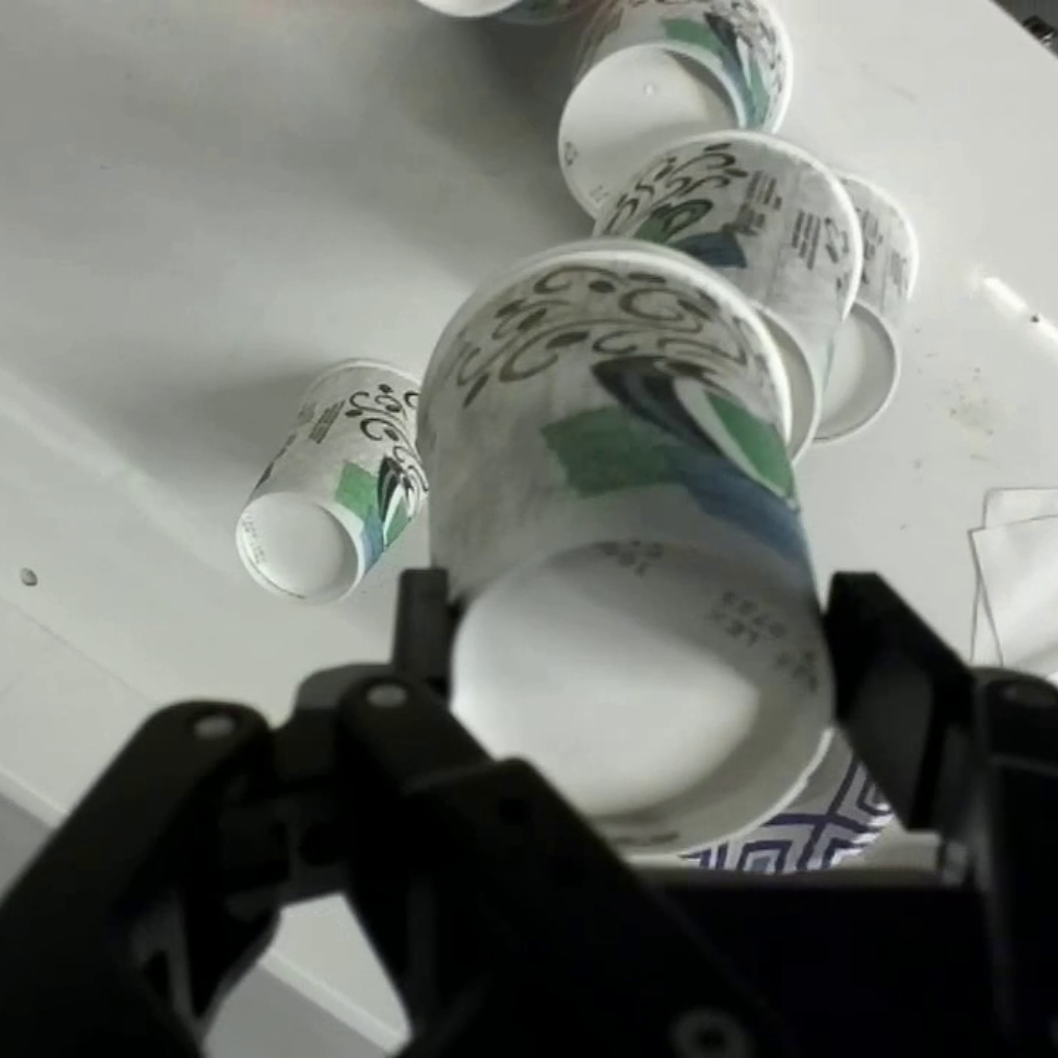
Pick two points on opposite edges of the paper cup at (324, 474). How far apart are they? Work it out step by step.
Actual span ≈ 6.7 cm
Endpoints: (279, 450), (408, 520)
Span in the image = √((408 - 279)² + (520 - 450)²) = 147 px
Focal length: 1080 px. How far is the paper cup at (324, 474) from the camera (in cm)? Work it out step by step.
Depth = focal length × actual span / span in the image = 1080 × 6.7 / 147 = 49.2 cm
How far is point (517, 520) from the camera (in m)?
0.17
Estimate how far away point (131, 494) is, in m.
0.63
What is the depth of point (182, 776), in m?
0.11
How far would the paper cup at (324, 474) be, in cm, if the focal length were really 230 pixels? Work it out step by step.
Depth = focal length × actual span / span in the image = 230 × 6.7 / 147 = 10.5 cm
